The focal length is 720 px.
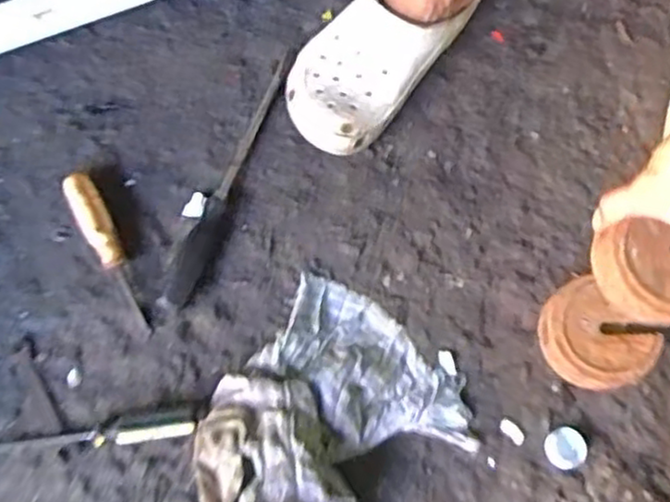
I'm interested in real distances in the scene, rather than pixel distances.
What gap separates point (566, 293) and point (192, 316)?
1.114 feet

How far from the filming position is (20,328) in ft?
2.18

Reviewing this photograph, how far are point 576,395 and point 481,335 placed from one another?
10.1 centimetres

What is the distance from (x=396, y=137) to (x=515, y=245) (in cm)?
16.1

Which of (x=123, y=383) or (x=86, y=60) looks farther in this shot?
(x=86, y=60)

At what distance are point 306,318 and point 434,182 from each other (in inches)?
7.49

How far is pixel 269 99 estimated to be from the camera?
72.4cm

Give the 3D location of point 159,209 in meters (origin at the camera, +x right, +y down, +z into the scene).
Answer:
(-0.169, -0.040, 0.702)

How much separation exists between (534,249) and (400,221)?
0.13m

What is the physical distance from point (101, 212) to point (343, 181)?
230 mm

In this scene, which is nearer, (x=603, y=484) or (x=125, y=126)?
(x=603, y=484)

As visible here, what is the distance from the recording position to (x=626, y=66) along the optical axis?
756 mm

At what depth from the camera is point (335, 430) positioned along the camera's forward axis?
631mm

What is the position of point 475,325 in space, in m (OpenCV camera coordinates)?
(0.131, 0.069, 0.673)

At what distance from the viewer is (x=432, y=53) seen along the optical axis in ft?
2.35

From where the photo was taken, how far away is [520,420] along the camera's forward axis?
2.131 ft

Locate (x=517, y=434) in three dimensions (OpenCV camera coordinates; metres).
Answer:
(0.164, 0.165, 0.649)

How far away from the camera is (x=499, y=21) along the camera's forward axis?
77.4cm

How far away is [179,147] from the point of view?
72.2 centimetres

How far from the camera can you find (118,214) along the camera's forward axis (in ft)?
2.30

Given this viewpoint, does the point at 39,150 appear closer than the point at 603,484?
No
